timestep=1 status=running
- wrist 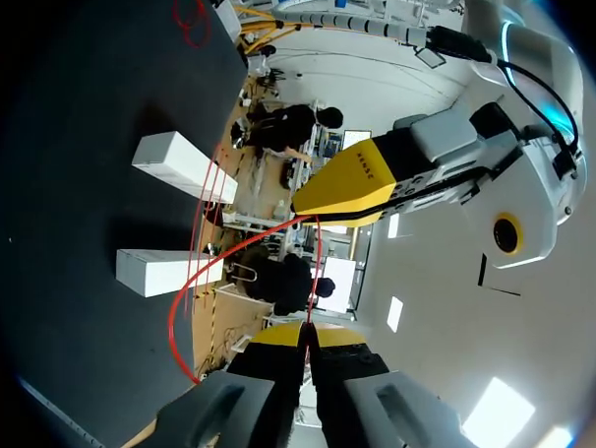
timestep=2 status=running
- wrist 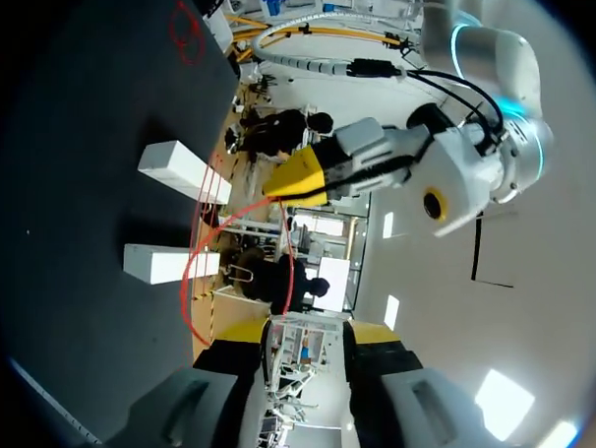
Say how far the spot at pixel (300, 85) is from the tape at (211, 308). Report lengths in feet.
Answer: 10.6 ft
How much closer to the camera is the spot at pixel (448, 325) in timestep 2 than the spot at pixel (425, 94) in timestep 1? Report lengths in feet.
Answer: 1.5 ft
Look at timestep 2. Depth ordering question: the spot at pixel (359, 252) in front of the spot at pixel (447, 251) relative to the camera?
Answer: No
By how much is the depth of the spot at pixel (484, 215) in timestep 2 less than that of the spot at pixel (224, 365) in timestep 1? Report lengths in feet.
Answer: 3.4 ft
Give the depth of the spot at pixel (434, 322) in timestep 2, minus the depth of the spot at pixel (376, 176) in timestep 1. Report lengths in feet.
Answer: 6.0 ft
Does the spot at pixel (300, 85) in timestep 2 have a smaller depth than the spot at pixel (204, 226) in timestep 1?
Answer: No
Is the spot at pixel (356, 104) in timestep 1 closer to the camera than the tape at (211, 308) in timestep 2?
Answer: No
